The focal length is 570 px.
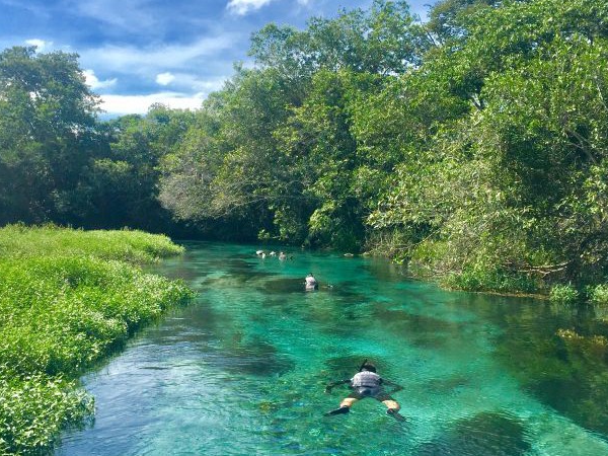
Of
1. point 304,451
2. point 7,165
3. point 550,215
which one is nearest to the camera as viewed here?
point 304,451

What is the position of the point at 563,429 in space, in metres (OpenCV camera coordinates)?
(4.45, 3.45, 9.67)

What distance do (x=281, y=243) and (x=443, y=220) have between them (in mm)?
25480

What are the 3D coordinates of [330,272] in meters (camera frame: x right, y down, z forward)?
(1.40, 2.30, 29.45)

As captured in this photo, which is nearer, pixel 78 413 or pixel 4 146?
pixel 78 413

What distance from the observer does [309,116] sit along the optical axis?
4006 cm

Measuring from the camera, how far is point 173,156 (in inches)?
1905

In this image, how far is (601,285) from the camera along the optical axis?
1959cm

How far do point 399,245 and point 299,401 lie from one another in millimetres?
20996

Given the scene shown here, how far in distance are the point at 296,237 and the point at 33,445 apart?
3567 centimetres

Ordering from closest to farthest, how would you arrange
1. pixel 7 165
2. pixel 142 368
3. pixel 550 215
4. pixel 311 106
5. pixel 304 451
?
pixel 304 451 → pixel 142 368 → pixel 550 215 → pixel 311 106 → pixel 7 165

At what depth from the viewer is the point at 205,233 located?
176ft

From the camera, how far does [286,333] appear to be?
52.9 feet

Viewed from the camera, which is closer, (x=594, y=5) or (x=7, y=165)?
(x=594, y=5)

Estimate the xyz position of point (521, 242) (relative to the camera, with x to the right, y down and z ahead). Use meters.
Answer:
(7.83, 0.53, 20.35)

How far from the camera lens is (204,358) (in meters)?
13.5

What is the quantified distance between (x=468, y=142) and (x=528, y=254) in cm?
508

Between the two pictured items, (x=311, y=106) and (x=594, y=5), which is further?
(x=311, y=106)

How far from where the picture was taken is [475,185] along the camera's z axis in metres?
20.5

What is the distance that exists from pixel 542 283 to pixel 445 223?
14.6 feet

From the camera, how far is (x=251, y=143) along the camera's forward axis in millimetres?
43039

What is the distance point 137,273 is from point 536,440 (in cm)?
1666

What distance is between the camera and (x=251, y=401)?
10.8 meters
